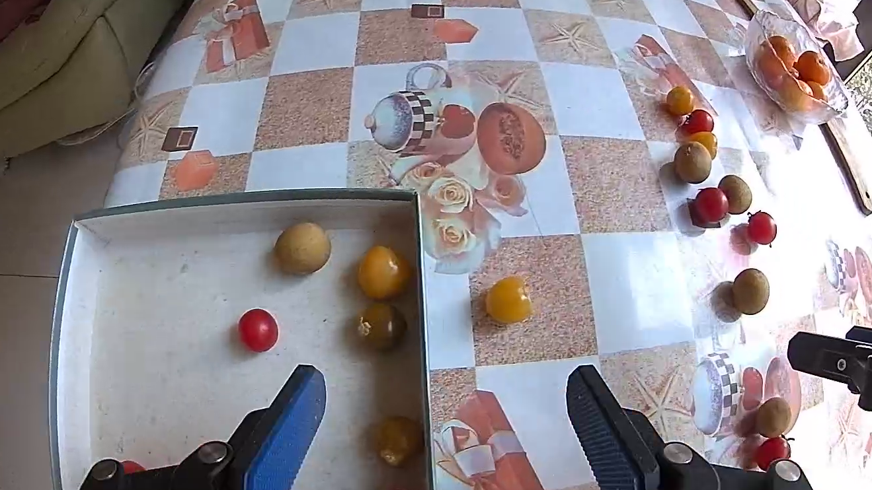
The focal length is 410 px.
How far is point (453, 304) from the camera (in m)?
0.202
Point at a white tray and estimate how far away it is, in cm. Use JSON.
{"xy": [153, 374], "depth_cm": 17.3}
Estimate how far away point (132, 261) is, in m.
0.193
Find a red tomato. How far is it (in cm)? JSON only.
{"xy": [260, 332], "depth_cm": 17.6}
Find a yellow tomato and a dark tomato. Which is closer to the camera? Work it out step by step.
Yellow tomato: at (384, 273), depth ≈ 18.1 cm
Dark tomato: at (759, 228), depth ≈ 20.7 cm
Compare the depths: 18.1 < 20.7
Closer to the camera: yellow tomato
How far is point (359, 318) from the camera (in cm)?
18.4
